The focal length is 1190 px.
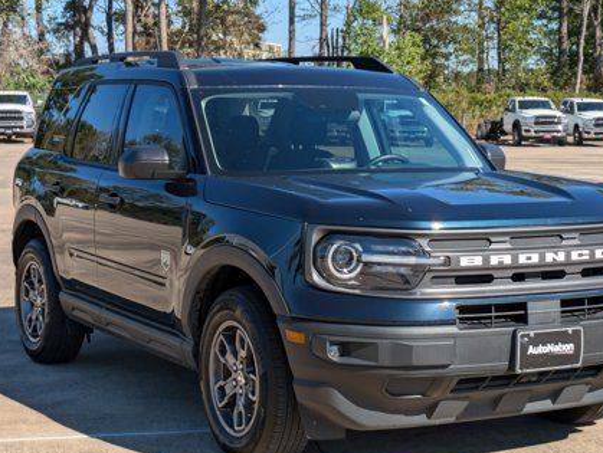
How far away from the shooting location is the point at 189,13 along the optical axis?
76.8 metres

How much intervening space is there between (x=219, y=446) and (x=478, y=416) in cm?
131

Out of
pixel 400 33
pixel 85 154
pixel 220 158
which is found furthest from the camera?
pixel 400 33

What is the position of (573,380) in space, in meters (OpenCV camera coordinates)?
(1.12, 0.63, 4.87)

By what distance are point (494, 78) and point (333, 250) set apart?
67266 mm

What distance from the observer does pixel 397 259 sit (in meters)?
4.63

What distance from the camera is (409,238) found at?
466 centimetres

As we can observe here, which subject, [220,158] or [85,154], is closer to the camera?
[220,158]

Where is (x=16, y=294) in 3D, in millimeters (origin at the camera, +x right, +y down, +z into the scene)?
(-1874, 446, 7914)

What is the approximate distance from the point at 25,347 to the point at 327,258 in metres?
3.59

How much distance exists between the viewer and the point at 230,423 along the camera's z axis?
536cm

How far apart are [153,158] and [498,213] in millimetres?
1795

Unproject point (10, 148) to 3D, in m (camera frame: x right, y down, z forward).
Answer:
(-10.10, -2.69, 41.99)

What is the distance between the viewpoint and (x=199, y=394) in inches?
261

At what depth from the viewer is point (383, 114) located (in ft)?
21.0

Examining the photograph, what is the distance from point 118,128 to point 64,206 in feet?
2.40

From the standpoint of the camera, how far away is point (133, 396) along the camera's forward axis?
261 inches

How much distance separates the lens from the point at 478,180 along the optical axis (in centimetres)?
558

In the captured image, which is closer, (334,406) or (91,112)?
(334,406)

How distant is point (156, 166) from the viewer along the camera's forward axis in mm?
5744

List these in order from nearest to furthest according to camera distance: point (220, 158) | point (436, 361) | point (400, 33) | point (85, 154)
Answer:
point (436, 361), point (220, 158), point (85, 154), point (400, 33)

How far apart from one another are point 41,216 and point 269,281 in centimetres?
310

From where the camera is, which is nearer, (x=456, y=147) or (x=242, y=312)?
(x=242, y=312)
